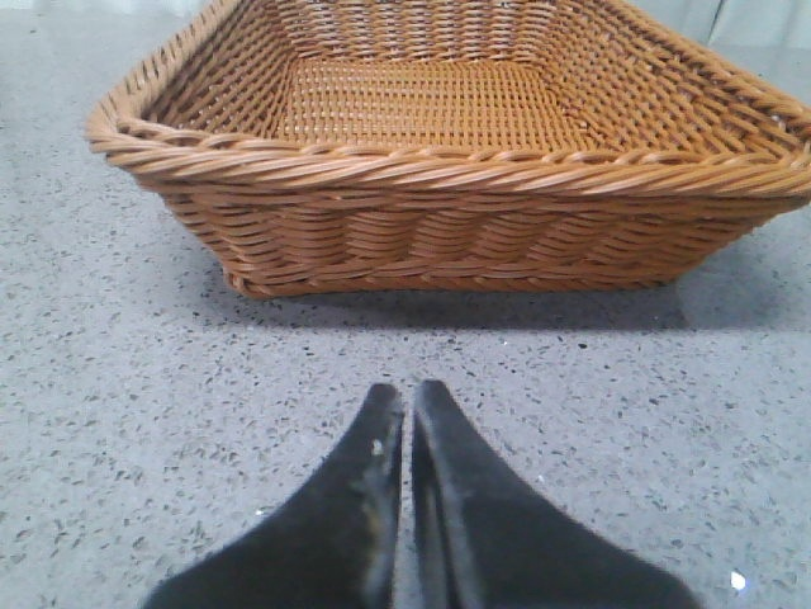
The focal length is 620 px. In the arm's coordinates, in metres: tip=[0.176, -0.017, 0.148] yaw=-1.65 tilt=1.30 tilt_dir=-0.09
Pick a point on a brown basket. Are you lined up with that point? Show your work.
Brown basket: at (255, 142)
Where the gripper would land if lowered straight down: (386, 588)
Offset right in the picture ≈ -0.043 m
Offset up in the picture ≈ 0.087 m
Picture right, in the arm's axes = (cos(yaw), sin(yaw)) = (cos(-1.65), sin(-1.65)) = (-0.079, -0.997)
Picture up, in the arm's axes = (-sin(yaw), cos(yaw)) = (0.997, -0.079)
Move = offset right * picture right + offset up * picture up = -0.043 * (-0.079, -0.997) + 0.087 * (0.997, -0.079) = (0.090, 0.036) m
Goal = tip + move = (0.176, -0.017) + (0.090, 0.036) = (0.266, 0.019) m
Distance to move = sqrt(0.090^2 + 0.036^2) = 0.097 m
Lined up (within 0.02 m)? 0.097 >= 0.02, so no
